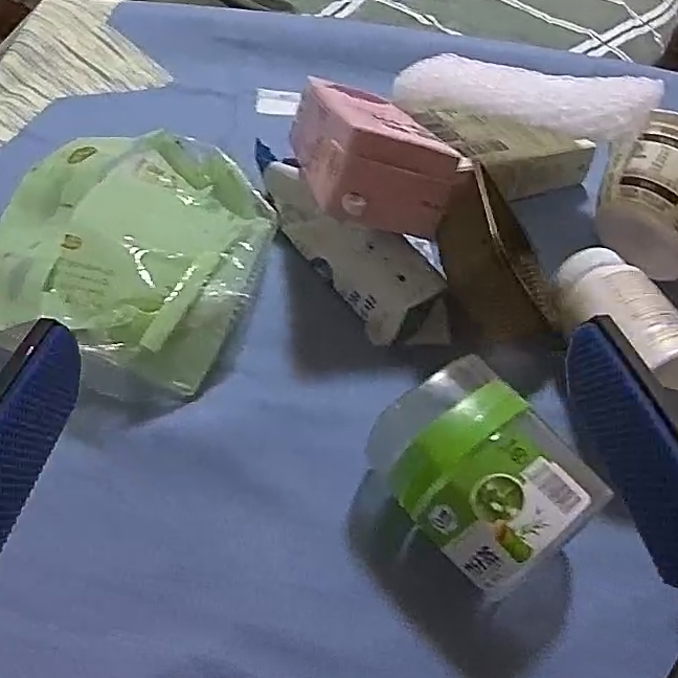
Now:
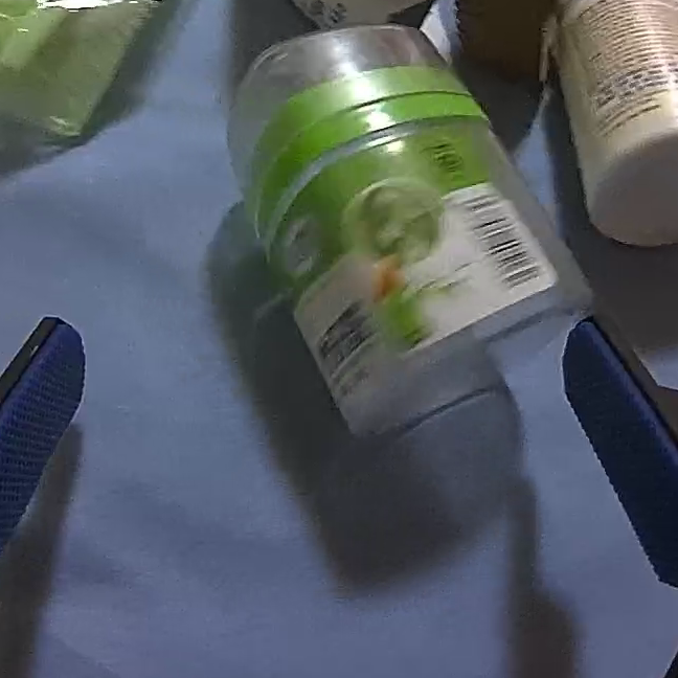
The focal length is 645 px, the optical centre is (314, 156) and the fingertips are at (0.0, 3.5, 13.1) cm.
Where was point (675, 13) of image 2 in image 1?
[636, 278]
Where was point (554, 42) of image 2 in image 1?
[554, 318]
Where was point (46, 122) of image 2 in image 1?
[170, 385]
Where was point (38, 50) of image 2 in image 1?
[168, 337]
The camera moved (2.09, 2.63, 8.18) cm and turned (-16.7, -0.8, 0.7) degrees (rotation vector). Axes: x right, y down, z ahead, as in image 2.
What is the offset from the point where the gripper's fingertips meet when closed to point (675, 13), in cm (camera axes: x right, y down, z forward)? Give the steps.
Match in image 1: (636, 278)
Lens distortion: too large to triangulate
Estimated depth: about 16.1 cm
Right of the camera: about 10.4 cm
Down from the camera: about -4.1 cm
From the fingertips = (right, down, depth) - fingertips = (10.4, -4.1, 16.1) - (0.0, 3.5, 13.1) = (10.4, -7.6, 3.0) cm
Between the fingers? no
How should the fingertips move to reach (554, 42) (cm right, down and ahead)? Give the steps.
Match in image 1: (554, 318)
Lens distortion: too large to triangulate
Estimated depth: about 19.1 cm
Right of the camera: about 7.5 cm
Down from the camera: about -3.6 cm
From the fingertips = (right, down, depth) - fingertips = (7.5, -3.6, 19.1) - (0.0, 3.5, 13.1) = (7.5, -7.1, 6.0) cm
Between the fingers? no
